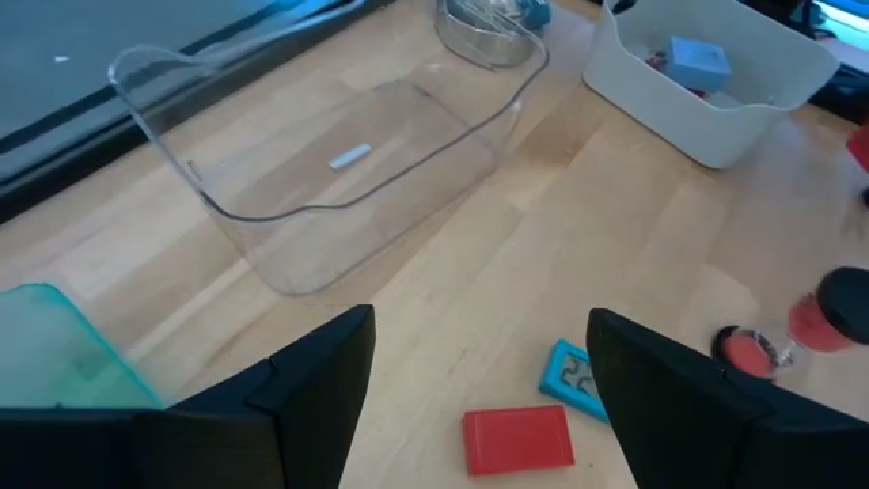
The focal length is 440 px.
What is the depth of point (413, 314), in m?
0.31
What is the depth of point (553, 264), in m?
0.35
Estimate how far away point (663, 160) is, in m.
0.42
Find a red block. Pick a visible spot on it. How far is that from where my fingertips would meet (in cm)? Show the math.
Where the fingertips would meet: at (479, 325), depth ~ 11.0 cm
Red block: at (518, 439), depth ~ 25.7 cm
Ahead = object depth - fingertip depth = 25.7 - 11.0 = 14.7 cm
Right of the fingertips ~ 3.7 cm
Down from the fingertips ~ 9.3 cm
Straight-line distance = sqrt(ahead**2 + right**2 + down**2) = sqrt(14.7**2 + 3.7**2 + 9.3**2) = 17.8 cm
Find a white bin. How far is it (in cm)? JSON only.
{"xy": [782, 65], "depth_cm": 43.9}
